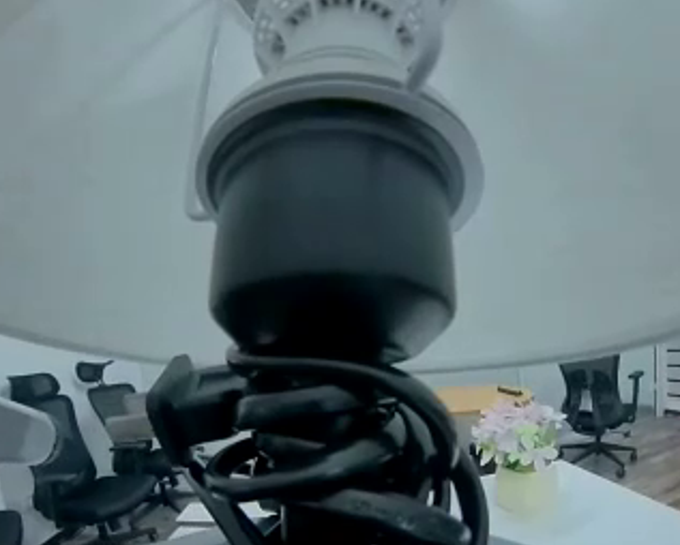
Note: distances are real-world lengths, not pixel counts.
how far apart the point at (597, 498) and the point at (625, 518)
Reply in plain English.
Close to 83 millimeters.
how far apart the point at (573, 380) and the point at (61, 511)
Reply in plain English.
Close to 3161 millimeters.
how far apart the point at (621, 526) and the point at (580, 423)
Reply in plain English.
Close to 2183 millimeters.
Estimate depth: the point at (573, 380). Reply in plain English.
The camera is 1925 millimeters from the point at (573, 380).
